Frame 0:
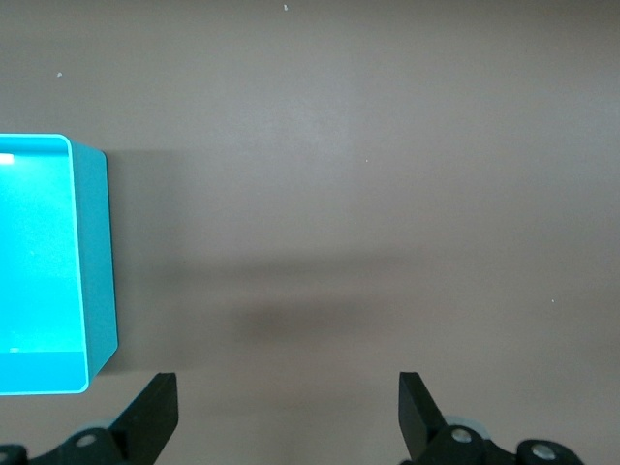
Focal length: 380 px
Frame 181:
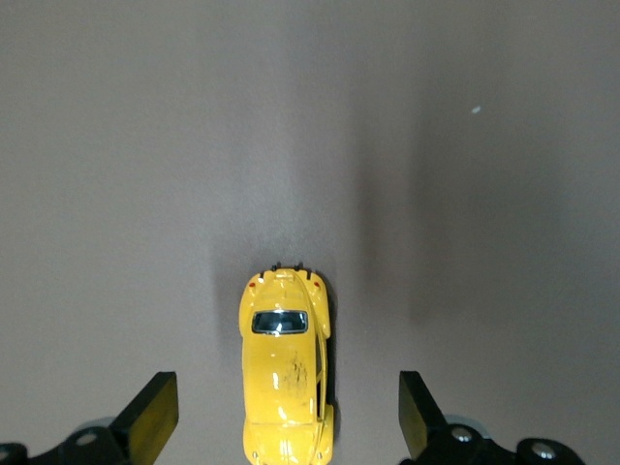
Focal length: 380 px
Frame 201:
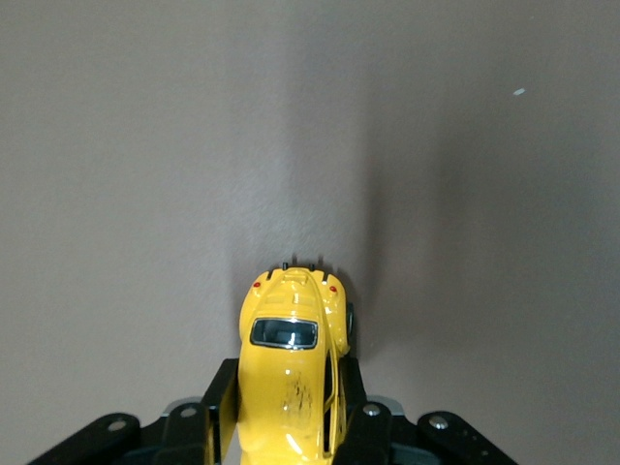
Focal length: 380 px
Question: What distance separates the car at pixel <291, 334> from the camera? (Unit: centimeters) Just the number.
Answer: 14.4

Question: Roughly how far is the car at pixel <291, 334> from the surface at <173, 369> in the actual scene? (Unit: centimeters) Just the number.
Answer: 7.0

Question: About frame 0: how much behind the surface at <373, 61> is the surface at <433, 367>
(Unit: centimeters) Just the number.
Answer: 7.9

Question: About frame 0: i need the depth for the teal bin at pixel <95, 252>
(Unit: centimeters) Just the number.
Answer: 48.8

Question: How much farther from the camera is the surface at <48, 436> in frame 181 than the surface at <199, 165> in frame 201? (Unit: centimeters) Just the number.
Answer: 4.6

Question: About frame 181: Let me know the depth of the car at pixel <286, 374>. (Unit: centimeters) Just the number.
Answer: 17.2

